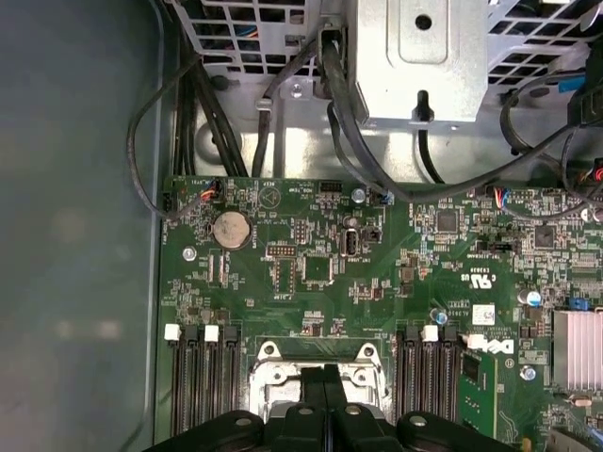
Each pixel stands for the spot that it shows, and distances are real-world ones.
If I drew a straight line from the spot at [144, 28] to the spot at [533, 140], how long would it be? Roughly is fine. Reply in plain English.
Approximately 23 centimeters.
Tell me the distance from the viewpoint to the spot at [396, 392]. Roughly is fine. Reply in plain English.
It's 21 centimeters away.
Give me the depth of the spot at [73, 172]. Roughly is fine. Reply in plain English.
13 centimeters, roughly.
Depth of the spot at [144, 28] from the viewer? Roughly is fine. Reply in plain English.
The depth is 19 centimeters.
